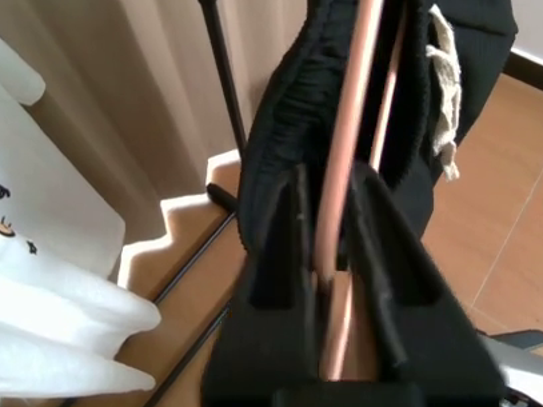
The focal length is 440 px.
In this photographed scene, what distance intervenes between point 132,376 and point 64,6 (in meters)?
0.600

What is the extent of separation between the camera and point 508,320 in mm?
1045

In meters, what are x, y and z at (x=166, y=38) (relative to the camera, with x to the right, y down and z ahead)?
(-0.223, -0.354, 0.928)

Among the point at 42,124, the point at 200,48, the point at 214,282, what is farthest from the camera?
the point at 214,282

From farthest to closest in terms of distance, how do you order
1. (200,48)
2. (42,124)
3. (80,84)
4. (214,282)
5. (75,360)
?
(214,282), (200,48), (80,84), (42,124), (75,360)

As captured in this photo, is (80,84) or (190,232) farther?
(190,232)

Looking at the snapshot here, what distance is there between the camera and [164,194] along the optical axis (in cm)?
122.5

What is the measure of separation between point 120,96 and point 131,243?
16.53 inches

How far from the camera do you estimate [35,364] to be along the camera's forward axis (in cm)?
48.6

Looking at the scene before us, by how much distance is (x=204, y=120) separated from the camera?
1.177 meters

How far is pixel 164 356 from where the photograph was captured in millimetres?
1089

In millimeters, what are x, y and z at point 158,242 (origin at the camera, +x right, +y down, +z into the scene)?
(-314, 107, 1237)

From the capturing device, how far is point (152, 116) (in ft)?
3.129

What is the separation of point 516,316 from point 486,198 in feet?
1.142

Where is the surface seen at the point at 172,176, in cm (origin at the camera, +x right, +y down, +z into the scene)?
(-25.9, -7.2, 116.6)

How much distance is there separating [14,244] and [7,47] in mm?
279

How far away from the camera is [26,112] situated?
0.637 meters

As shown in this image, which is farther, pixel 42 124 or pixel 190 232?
pixel 190 232

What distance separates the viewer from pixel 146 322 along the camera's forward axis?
30.84 inches

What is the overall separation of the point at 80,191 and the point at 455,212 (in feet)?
3.167

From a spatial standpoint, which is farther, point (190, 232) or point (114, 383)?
point (190, 232)

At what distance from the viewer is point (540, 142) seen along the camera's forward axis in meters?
1.295

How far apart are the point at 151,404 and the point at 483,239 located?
0.949 m
